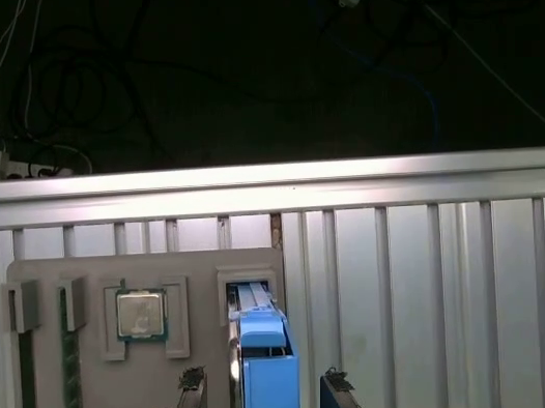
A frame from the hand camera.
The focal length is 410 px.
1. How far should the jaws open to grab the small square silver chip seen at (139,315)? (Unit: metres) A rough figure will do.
~0.03 m
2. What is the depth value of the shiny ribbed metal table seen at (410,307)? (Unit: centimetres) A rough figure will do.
~31 cm
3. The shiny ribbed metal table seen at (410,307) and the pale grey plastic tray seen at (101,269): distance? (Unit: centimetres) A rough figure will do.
~23 cm
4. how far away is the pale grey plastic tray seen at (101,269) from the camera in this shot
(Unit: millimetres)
~302 mm
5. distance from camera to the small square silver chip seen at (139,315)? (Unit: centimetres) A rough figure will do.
~29 cm
